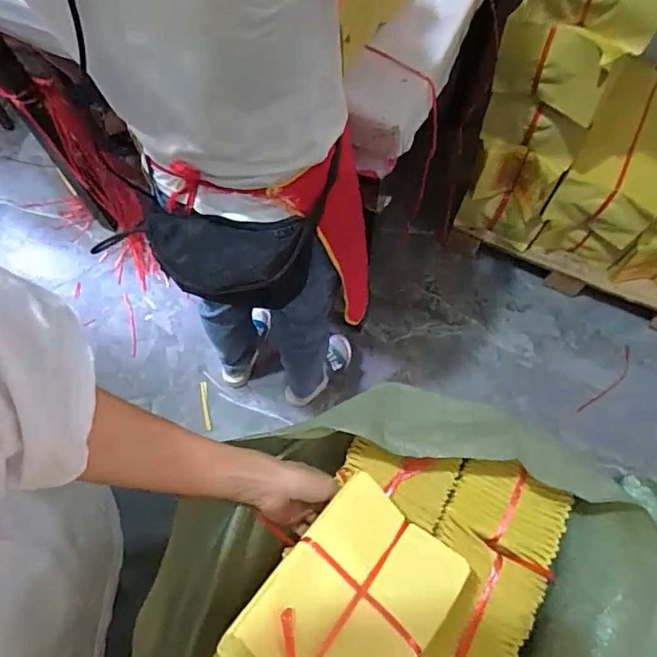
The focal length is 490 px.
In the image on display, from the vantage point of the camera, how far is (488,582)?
0.490m

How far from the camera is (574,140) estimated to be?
3.467 feet

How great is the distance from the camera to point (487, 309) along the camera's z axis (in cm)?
143.9

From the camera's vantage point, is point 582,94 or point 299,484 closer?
point 299,484

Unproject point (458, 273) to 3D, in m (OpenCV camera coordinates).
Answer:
(0.394, -0.165, 1.469)

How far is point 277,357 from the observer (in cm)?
136.8

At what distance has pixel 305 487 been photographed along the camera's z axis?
49.9 centimetres

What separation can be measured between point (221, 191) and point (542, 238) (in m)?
1.049

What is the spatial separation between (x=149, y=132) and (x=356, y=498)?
0.434m

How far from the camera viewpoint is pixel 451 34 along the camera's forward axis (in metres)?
0.718

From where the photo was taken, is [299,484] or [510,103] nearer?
[299,484]

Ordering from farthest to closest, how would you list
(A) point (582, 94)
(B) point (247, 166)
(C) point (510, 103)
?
(C) point (510, 103), (A) point (582, 94), (B) point (247, 166)

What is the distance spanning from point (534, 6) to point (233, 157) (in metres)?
0.706

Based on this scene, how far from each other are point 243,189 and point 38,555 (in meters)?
0.440

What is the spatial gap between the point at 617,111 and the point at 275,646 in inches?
46.59

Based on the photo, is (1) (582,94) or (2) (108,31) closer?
(2) (108,31)

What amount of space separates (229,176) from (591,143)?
909 mm

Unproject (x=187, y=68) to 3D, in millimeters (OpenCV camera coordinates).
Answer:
(-124, -228, 426)

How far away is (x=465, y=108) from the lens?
1.222m

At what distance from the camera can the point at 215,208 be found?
0.636 m

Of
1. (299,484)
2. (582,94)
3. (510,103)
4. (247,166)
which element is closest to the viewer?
(299,484)

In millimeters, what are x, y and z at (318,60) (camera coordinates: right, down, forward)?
(-9, -241, 437)

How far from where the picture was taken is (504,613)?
0.484 m
